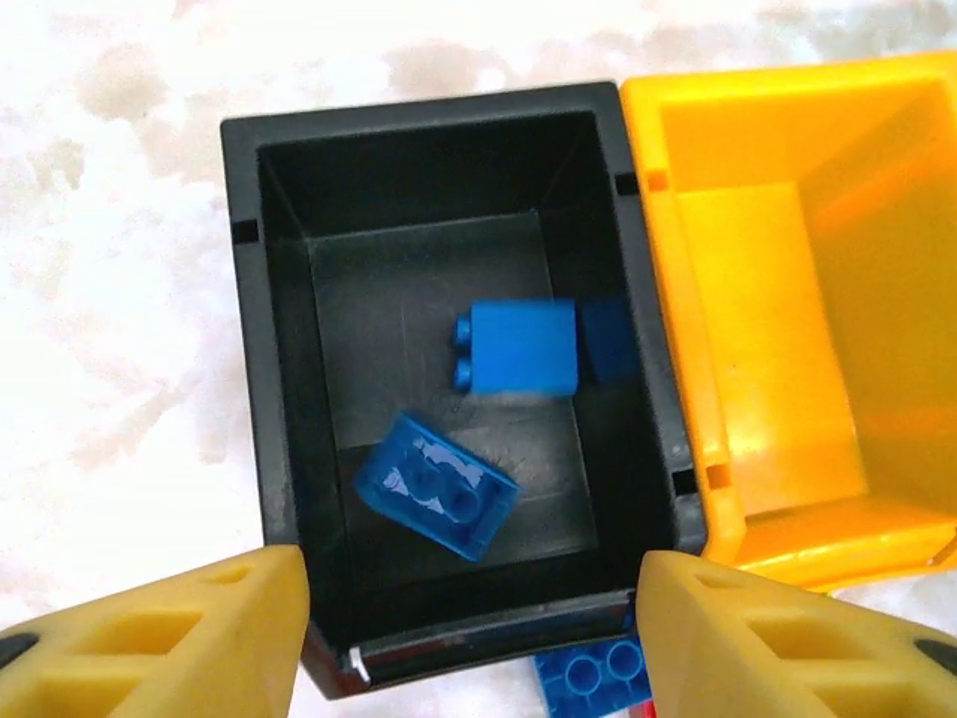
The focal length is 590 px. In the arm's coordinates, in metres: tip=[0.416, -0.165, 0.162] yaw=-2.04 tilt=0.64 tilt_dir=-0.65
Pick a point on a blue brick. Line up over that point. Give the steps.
Blue brick: at (589, 681)
Where the gripper would land: (428, 518)
Offset right in the image: about 0.060 m
Offset up in the image: about -0.058 m
Image right, in the arm's axes = (cos(yaw), sin(yaw)) = (cos(-2.04), sin(-2.04)) = (-0.452, -0.892)
Image up, in the arm's axes = (-sin(yaw), cos(yaw)) = (0.892, -0.452)
Move = offset right * image right + offset up * image up = 0.060 * (-0.452, -0.892) + (-0.058) * (0.892, -0.452) = (-0.079, -0.027) m
Goal = tip + move = (0.416, -0.165) + (-0.079, -0.027) = (0.337, -0.192) m
Length of the move = sqrt((-0.079)^2 + (-0.027)^2) = 0.083 m
Lined up to begin with (within 0.02 m)? 0.083 >= 0.02, so no
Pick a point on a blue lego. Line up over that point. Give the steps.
Blue lego: at (420, 479)
Where the gripper would land: (428, 518)
Offset right in the image: about -0.003 m
Offset up in the image: about 0.014 m
Image right, in the arm's axes = (cos(yaw), sin(yaw)) = (cos(-2.04), sin(-2.04)) = (-0.452, -0.892)
Image up, in the arm's axes = (-sin(yaw), cos(yaw)) = (0.892, -0.452)
Move = offset right * image right + offset up * image up = -0.003 * (-0.452, -0.892) + 0.014 * (0.892, -0.452) = (0.014, -0.004) m
Goal = tip + move = (0.416, -0.165) + (0.014, -0.004) = (0.430, -0.169) m
Length of the move = sqrt(0.014^2 + (-0.004)^2) = 0.015 m
Lined up to begin with (within 0.02 m)? 0.015 < 0.02, so yes
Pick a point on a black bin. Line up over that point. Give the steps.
Black bin: at (383, 217)
Where the gripper would land: (428, 518)
Offset right in the image: about -0.020 m
Offset up in the image: about 0.117 m
Image right, in the arm's axes = (cos(yaw), sin(yaw)) = (cos(-2.04), sin(-2.04)) = (-0.452, -0.892)
Image up, in the arm's axes = (-sin(yaw), cos(yaw)) = (0.892, -0.452)
Move = offset right * image right + offset up * image up = -0.020 * (-0.452, -0.892) + 0.117 * (0.892, -0.452) = (0.113, -0.035) m
Goal = tip + move = (0.416, -0.165) + (0.113, -0.035) = (0.529, -0.200) m
Length of the move = sqrt(0.113^2 + (-0.035)^2) = 0.118 m
Lined up to begin with (within 0.02 m)? 0.118 >= 0.02, so no
